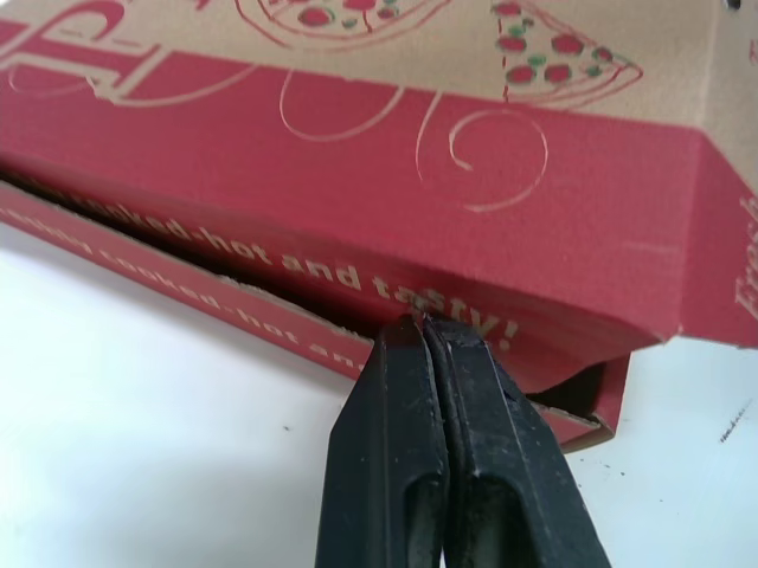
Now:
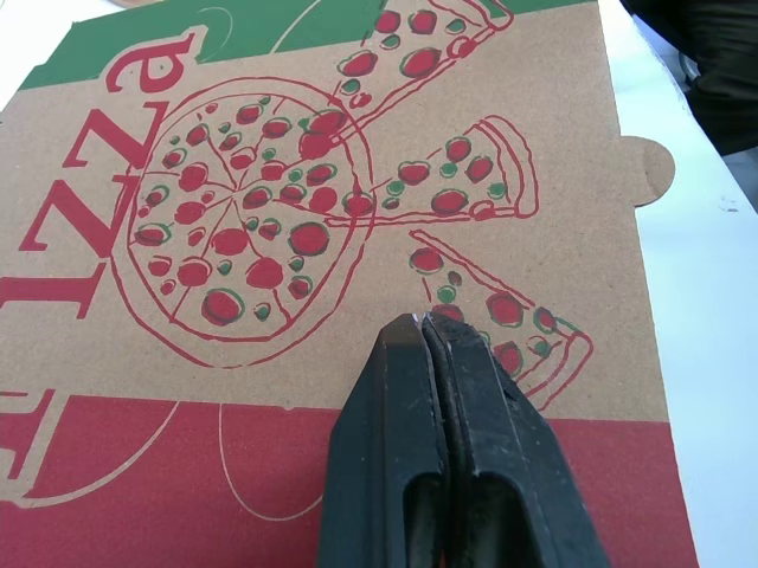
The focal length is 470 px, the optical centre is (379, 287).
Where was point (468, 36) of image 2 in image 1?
out of view
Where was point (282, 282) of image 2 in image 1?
[373, 8]
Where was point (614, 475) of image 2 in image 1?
[627, 152]
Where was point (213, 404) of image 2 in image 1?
[285, 68]
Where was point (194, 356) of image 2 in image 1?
[281, 41]
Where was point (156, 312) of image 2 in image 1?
[259, 13]
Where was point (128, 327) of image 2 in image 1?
[234, 18]
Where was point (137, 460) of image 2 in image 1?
[210, 92]
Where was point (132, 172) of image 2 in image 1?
out of view
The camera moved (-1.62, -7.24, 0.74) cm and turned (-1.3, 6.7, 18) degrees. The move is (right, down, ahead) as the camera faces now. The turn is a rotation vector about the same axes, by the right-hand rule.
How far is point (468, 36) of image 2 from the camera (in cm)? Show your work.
Same point in image 1: out of view, so can't triangulate
Depth by eye ≈ 14.3 cm
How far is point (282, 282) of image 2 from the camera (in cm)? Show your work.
Same point in image 1: (373, 8)
Lens distortion: small
With the camera's turn undone = (373, 8) rotated by (1.3, -6.7, -18) degrees = (227, 13)
Parallax in y = 13 - 282 = -269 px
Pixels from centre = 13 - 287 = -274 px
Depth = (focal length · move down - pixels from centre · move ahead) / parallax = (470 · (-7.24) - (-274) · 0.74) / (-269) = (-3402.8 - (-202.76)) / (-269) = -3200.04 / (-269) = 11.9 cm
